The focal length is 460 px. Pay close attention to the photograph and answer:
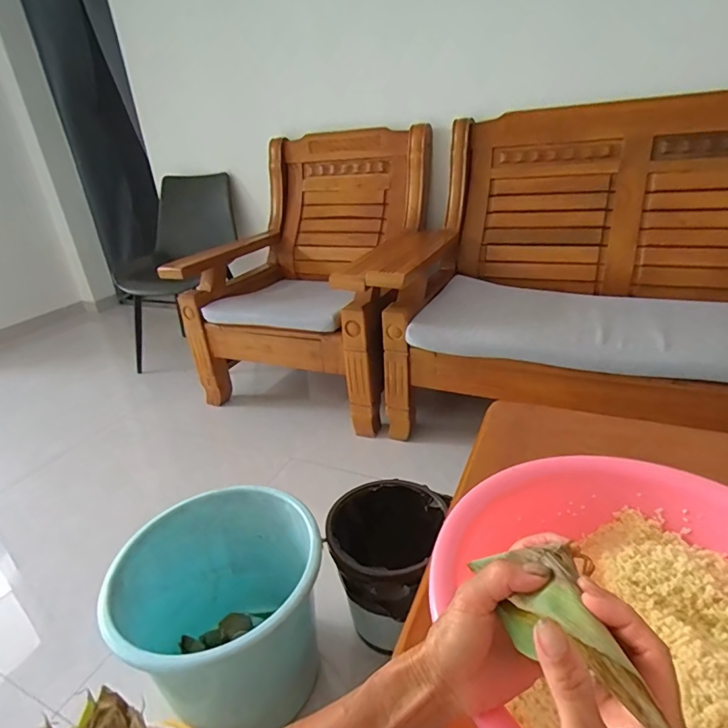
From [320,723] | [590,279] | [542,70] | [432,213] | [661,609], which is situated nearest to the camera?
[320,723]

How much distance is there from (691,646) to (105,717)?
797 millimetres

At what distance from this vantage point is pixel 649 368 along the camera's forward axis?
1.049m

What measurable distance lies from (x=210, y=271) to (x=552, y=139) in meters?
1.240

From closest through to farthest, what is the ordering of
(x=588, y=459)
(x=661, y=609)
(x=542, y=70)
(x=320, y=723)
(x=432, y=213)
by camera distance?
(x=320, y=723)
(x=661, y=609)
(x=588, y=459)
(x=432, y=213)
(x=542, y=70)

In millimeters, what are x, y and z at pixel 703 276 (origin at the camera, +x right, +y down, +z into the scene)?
(1001, -257, 1344)

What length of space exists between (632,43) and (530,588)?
2566 mm

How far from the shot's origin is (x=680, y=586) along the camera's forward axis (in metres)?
0.420

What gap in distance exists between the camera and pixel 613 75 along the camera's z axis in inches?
82.11

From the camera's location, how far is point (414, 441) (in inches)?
58.13

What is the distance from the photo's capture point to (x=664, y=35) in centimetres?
199.1

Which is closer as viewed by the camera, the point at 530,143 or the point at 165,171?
the point at 530,143

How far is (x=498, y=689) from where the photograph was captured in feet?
0.985

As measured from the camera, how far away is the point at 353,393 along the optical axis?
1.448 meters

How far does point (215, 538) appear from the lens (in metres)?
0.904

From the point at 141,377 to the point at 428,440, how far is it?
1.405 meters

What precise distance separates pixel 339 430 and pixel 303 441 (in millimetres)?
147

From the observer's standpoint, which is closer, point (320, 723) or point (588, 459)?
point (320, 723)

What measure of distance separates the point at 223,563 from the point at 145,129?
5.138 ft

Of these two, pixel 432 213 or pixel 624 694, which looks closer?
pixel 624 694

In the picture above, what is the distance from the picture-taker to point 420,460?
4.776ft

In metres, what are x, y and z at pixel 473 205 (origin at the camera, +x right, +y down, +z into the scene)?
(0.384, -0.554, 1.597)

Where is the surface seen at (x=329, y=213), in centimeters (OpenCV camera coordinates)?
(-14.1, -61.3, 186.0)
